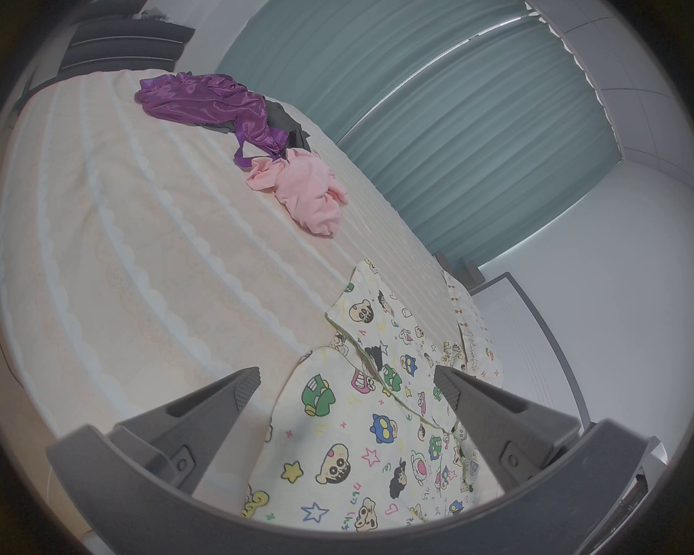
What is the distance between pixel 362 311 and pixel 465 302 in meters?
0.897

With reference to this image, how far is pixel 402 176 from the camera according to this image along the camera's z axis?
4.393 ft

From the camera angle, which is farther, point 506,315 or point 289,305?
point 506,315

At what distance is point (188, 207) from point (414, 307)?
0.556 m

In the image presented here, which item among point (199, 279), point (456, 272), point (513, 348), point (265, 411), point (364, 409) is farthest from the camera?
point (456, 272)

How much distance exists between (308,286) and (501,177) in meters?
1.752

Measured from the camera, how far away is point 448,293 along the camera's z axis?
1020 mm

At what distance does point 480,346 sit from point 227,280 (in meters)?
0.925

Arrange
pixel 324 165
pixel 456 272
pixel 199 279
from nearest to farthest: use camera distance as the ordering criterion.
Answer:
pixel 199 279 < pixel 324 165 < pixel 456 272

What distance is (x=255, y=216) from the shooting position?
10.50 inches

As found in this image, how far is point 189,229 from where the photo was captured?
0.575 ft

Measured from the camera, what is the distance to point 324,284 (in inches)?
11.85

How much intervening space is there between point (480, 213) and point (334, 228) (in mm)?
1577

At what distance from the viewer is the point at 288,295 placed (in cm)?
24.0

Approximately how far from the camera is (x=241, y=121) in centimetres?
31.9

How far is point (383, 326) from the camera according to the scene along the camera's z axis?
35.2cm

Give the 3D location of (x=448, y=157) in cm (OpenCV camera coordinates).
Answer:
(78.1, -91.7, 117.3)

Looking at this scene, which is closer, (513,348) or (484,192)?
(513,348)

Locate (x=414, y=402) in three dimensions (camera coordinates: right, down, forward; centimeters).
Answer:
(12.6, 23.2, 29.5)

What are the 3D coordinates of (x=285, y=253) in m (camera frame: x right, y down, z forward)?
(-0.092, -0.037, 0.275)

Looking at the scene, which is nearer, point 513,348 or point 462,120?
point 513,348

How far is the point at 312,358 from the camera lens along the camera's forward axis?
0.205 m

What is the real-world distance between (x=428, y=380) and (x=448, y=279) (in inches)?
36.28
